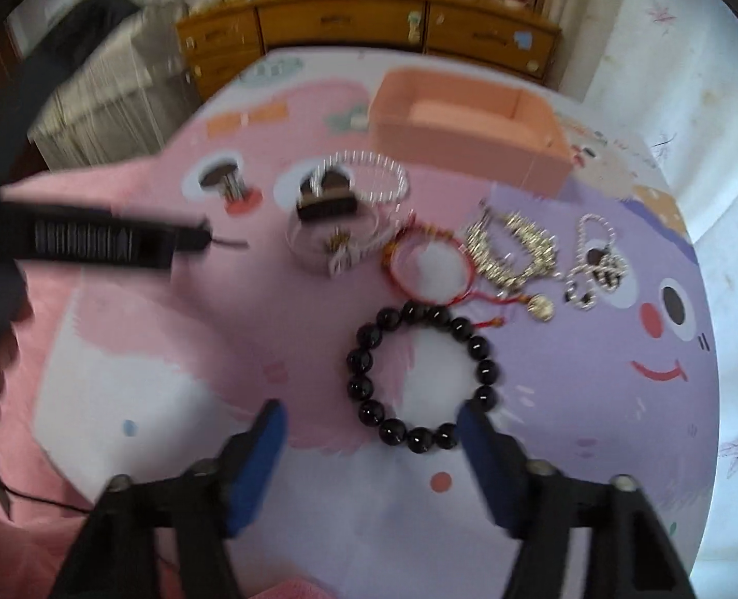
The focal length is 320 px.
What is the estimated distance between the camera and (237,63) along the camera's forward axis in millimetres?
781

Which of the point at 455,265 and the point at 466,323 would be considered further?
the point at 455,265

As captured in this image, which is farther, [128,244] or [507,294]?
[507,294]

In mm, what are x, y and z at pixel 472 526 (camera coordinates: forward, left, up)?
(138, -59, -127)

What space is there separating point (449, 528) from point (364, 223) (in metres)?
0.210

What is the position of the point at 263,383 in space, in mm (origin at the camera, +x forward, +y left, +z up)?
(178, 64, -50)

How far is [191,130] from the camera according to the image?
1.016 feet

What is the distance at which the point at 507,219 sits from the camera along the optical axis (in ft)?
0.754

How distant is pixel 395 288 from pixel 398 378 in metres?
0.059

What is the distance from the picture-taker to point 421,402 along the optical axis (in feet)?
0.565

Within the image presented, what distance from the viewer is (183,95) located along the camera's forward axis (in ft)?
2.971

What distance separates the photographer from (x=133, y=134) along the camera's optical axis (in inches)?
38.78

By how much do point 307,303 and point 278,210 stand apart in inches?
3.47

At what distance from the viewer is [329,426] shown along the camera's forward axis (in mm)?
167

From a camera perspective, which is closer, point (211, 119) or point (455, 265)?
point (455, 265)

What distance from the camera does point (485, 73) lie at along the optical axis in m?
0.368

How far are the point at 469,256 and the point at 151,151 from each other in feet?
5.001
